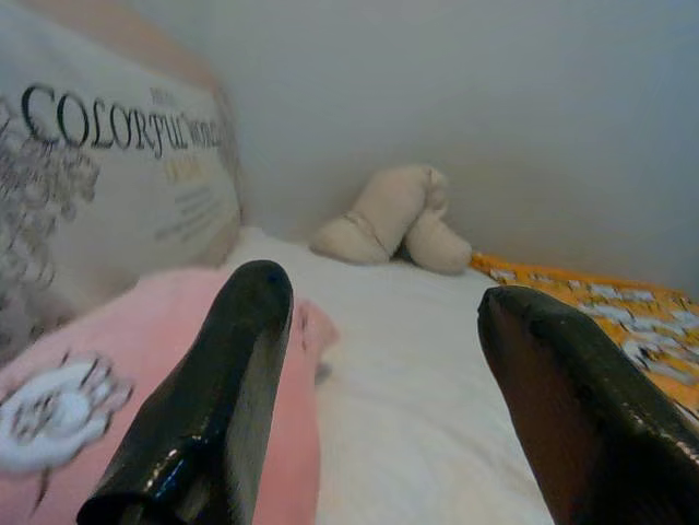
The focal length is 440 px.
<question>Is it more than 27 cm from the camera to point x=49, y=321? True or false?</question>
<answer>True</answer>
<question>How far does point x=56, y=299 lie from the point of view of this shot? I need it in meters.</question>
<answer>0.430 m</answer>
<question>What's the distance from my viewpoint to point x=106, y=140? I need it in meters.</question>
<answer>0.577 m</answer>
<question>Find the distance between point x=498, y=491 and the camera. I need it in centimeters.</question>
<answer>44.1 cm</answer>
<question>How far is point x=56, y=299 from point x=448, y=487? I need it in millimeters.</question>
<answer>421 mm</answer>
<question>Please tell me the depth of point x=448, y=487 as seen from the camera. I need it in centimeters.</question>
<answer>43.3 cm</answer>
